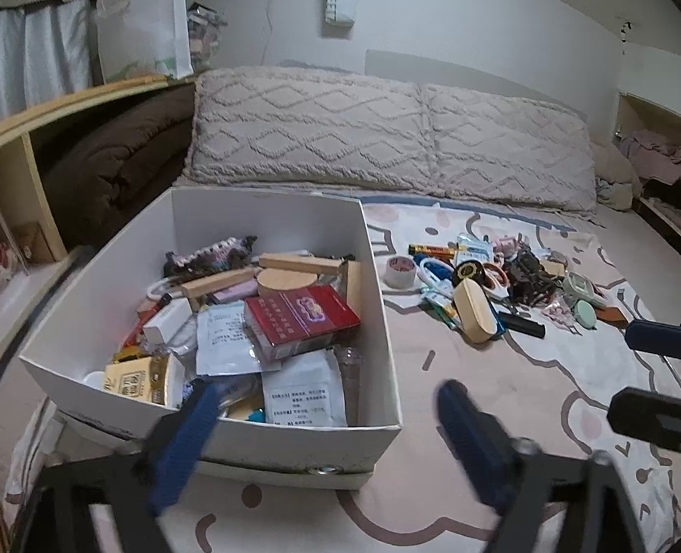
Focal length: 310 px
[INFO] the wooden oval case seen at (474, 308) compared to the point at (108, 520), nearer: point at (108, 520)
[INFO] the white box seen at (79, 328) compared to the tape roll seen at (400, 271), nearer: white box
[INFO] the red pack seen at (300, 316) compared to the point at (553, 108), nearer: red pack seen at (300, 316)
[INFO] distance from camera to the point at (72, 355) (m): 0.176
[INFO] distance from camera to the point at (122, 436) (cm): 15.9
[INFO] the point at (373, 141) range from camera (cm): 72.6
